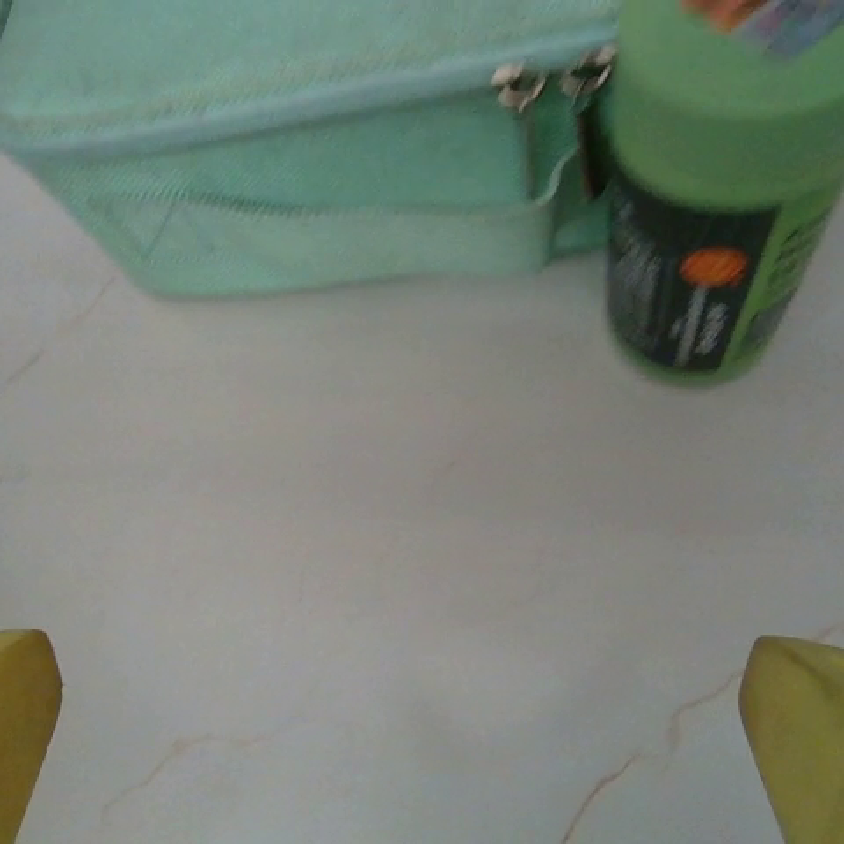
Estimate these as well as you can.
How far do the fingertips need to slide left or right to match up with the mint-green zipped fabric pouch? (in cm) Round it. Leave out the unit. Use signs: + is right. -3
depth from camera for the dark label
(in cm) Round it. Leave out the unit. 14
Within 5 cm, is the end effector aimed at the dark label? no
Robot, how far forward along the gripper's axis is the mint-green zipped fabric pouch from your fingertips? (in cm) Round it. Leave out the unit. 13
